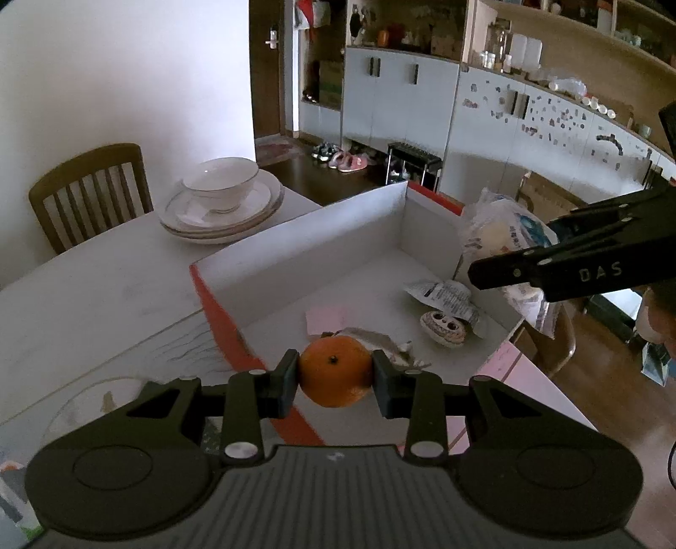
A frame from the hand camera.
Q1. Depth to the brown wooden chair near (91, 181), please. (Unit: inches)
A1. About 32 inches.

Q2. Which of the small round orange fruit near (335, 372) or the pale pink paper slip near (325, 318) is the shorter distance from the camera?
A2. It's the small round orange fruit.

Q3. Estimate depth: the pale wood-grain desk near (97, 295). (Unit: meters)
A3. Approximately 0.36 meters.

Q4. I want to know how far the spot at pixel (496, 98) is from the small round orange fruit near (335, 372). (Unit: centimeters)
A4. The distance is about 187 centimeters.

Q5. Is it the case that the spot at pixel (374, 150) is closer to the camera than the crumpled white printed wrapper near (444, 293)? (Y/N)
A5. N.

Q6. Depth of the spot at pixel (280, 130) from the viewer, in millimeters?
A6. Around 2934 millimeters.

